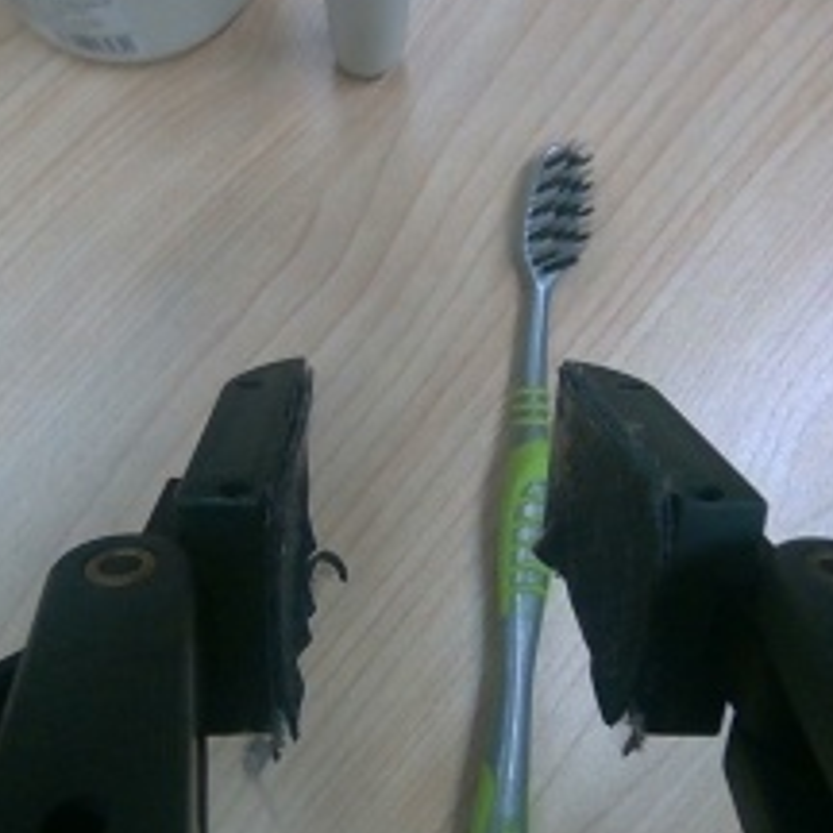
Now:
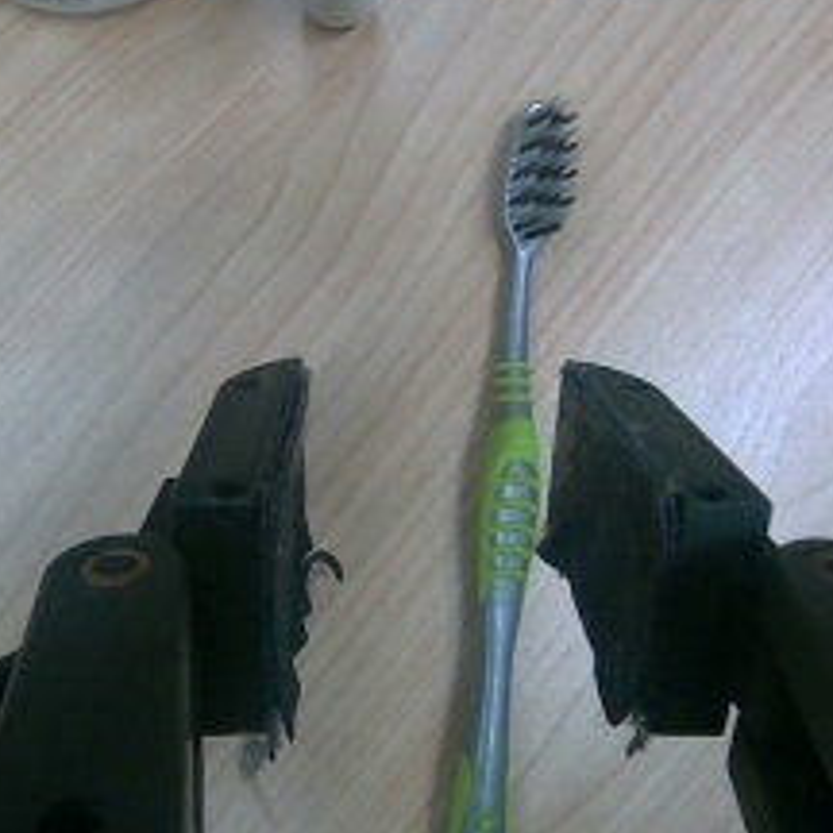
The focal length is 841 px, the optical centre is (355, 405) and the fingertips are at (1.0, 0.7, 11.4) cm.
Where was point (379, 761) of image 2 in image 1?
[403, 774]
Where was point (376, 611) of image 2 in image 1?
[399, 626]
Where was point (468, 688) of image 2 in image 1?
[490, 702]
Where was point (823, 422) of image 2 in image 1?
[829, 447]
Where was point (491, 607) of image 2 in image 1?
[512, 622]
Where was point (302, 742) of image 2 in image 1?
[310, 744]
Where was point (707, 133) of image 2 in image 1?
[714, 174]
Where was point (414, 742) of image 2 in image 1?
[436, 755]
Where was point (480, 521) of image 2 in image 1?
[501, 540]
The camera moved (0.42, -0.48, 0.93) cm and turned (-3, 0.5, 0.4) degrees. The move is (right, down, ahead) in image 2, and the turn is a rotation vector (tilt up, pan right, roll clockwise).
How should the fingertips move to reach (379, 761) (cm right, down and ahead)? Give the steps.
In image 1: (403, 774)
Lens distortion: small
Without the rotation = (403, 774) rotated by (3, -0.5, -0.4) degrees = (397, 722)
Parallax in y = 722 - 761 = -39 px
Pixels from centre = 722 - 405 = 317 px
Depth = (focal length · move down - pixels from centre · move ahead) / parallax = (841 · (-0.48) - 317 · 0.93) / (-39) = (-403.68 - 294.81) / (-39) = -698.49 / (-39) = 17.9 cm
Right of the camera = (x - centre x) · depth / focal length = (379 - 355) · 17.9 / 841 = 0.5 cm
Down from the camera = (y - centre y) · depth / focal length = (761 - 405) · 17.9 / 841 = 7.6 cm
From the fingertips = (right, down, depth) - fingertips = (0.5, 7.6, 17.9) - (1.0, 0.7, 11.4) = (-0.5, 6.9, 6.5) cm
Would closing now pinch that exact spot? no
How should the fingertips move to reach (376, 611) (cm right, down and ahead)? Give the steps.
In image 1: (399, 626)
Lens distortion: small
Without the rotation = (399, 626) rotated by (3, -0.5, -0.4) degrees = (393, 579)
Parallax in y = 579 - 611 = -32 px
Pixels from centre = 579 - 405 = 174 px
Depth = (focal length · move down - pixels from centre · move ahead) / parallax = (841 · (-0.48) - 174 · 0.93) / (-32) = (-403.68 - 161.82) / (-32) = -565.5 / (-32) = 17.7 cm
Right of the camera = (x - centre x) · depth / focal length = (376 - 355) · 17.7 / 841 = 0.4 cm
Down from the camera = (y - centre y) · depth / focal length = (611 - 405) · 17.7 / 841 = 4.3 cm
From the fingertips = (right, down, depth) - fingertips = (0.4, 4.3, 17.7) - (1.0, 0.7, 11.4) = (-0.6, 3.6, 6.3) cm
Would closing now pinch that exact spot? no
